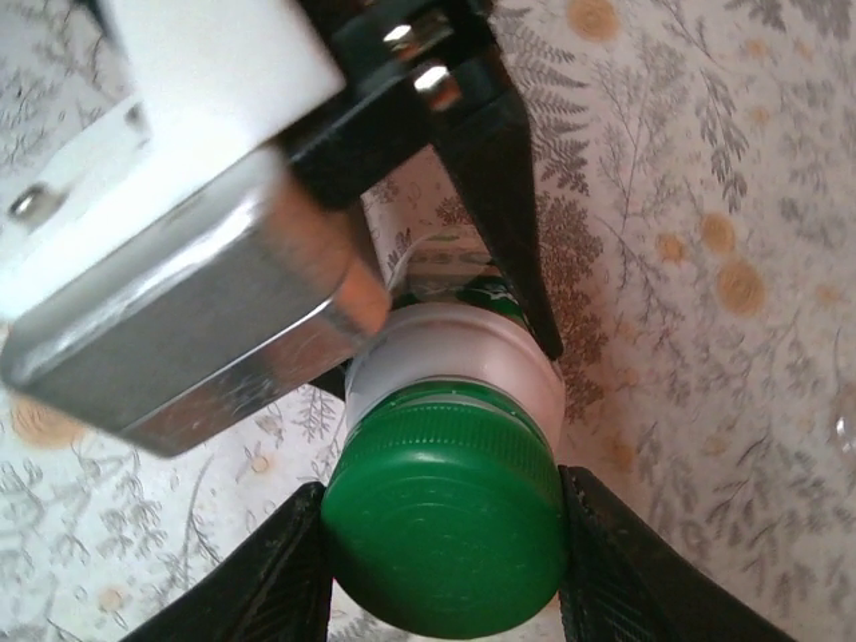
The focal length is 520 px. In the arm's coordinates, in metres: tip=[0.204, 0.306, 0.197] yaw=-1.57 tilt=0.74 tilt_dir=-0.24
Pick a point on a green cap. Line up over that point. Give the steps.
Green cap: at (442, 535)
Where the gripper would land: (440, 500)
Error right in the image: about -0.004 m
Error up in the image: about -0.004 m
Image right, in the arm's axes = (cos(yaw), sin(yaw)) = (cos(-1.57), sin(-1.57)) = (0.001, -1.000)
Image up, in the arm's axes = (-sin(yaw), cos(yaw)) = (1.000, 0.001)
Move = error right * image right + error up * image up = -0.004 * (0.001, -1.000) + (-0.004) * (1.000, 0.001) = (-0.004, 0.004) m
Goal = tip + move = (0.204, 0.306) + (-0.004, 0.004) = (0.200, 0.310) m
Length of the move = sqrt((-0.004)^2 + 0.004^2) = 0.006 m
Lined up before the move (within 0.02 m)? 0.006 < 0.02, so yes
